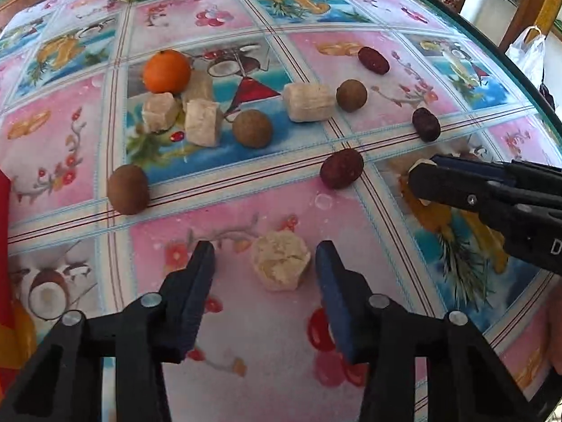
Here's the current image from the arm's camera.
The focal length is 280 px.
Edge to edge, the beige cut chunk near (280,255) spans 2.4 cm.
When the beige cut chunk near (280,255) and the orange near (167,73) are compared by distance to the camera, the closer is the beige cut chunk.
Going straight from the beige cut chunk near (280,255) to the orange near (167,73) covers 13.3 cm.
